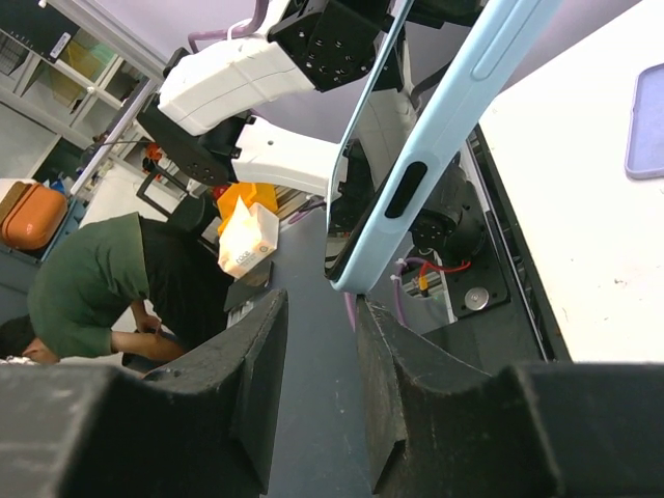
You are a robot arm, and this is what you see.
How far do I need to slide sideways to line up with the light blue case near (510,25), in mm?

Right 37 mm.

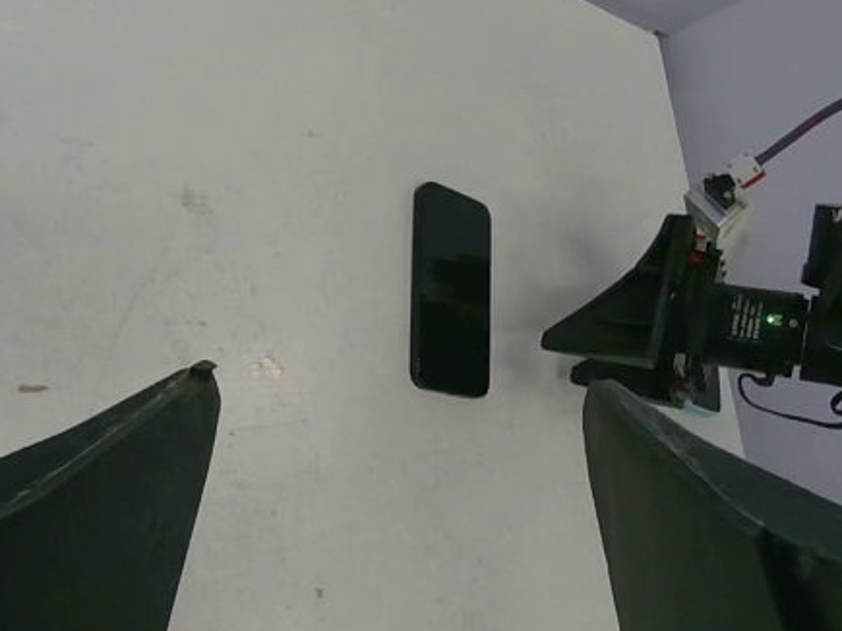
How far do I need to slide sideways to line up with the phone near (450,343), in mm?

Right 21 mm.

